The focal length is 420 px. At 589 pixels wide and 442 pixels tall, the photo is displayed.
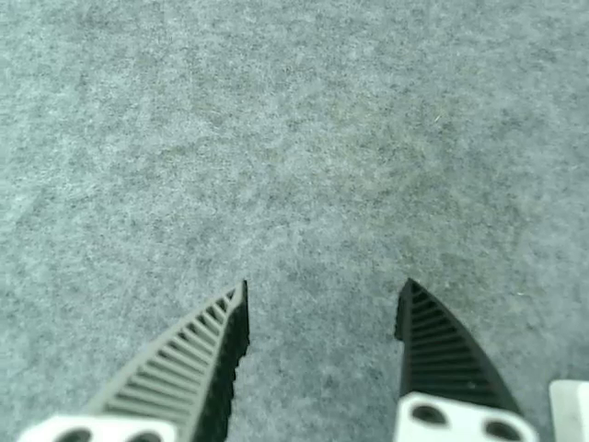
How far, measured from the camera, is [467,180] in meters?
0.149

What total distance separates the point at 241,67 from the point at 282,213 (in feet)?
0.177

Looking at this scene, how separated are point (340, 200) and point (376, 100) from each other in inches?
1.47

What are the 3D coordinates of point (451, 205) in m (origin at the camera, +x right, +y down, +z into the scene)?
(0.058, -0.004, 0.148)

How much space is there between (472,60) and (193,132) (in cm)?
10.5

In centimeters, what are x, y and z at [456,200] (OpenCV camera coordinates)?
(6.0, -0.6, 14.8)

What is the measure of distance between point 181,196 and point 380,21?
0.095m

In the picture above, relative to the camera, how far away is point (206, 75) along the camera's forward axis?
0.490ft

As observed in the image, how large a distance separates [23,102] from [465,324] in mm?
174

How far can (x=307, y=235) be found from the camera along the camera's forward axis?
14.4 centimetres

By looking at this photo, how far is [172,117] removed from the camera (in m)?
0.147

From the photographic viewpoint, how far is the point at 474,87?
0.153 meters

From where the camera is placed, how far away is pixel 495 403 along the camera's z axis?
0.245 ft

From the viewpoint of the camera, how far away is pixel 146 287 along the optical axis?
0.467 feet

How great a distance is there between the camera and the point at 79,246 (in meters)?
0.143

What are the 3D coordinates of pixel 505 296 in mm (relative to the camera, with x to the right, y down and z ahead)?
(76, 27, 145)

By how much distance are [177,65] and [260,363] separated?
108 mm

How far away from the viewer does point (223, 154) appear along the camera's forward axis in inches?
5.66
